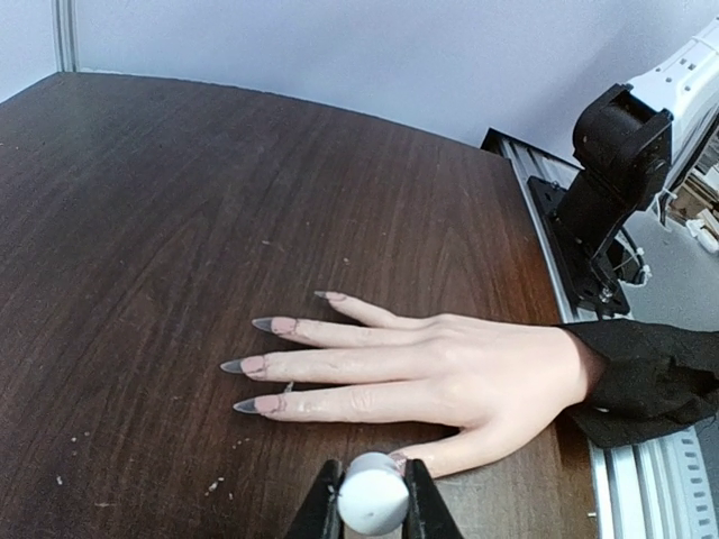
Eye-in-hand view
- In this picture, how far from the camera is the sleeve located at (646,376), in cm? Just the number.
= 18.1
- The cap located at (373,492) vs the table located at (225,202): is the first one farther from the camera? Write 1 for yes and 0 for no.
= 0
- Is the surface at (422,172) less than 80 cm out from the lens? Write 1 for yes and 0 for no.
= 1
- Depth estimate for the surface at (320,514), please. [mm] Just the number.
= 65
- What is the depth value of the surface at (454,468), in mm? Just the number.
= 156
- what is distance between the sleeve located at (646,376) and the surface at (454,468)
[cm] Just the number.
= 13.4
